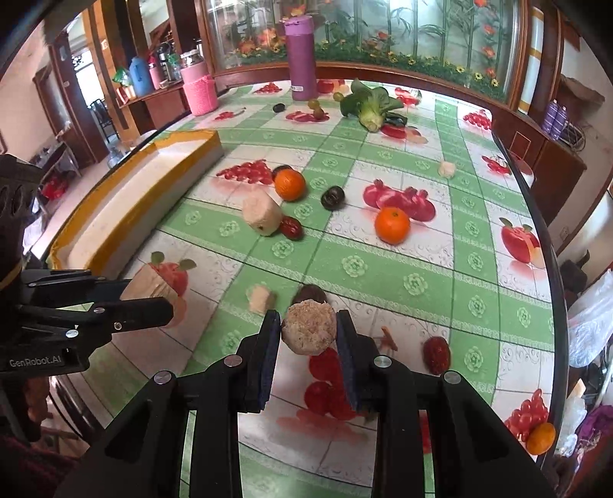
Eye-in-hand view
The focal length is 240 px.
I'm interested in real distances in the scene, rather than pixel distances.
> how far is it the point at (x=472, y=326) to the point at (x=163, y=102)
approximately 74.1 inches
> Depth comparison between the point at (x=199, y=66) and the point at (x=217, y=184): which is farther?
the point at (x=199, y=66)
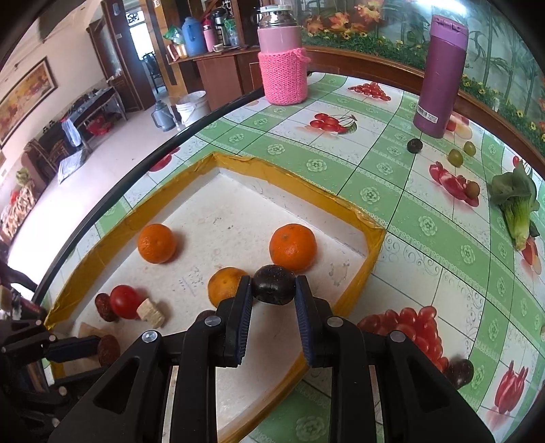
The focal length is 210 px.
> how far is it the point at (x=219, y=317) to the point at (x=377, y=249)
approximately 3.8 inches
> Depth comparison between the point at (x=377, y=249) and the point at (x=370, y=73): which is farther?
the point at (x=370, y=73)
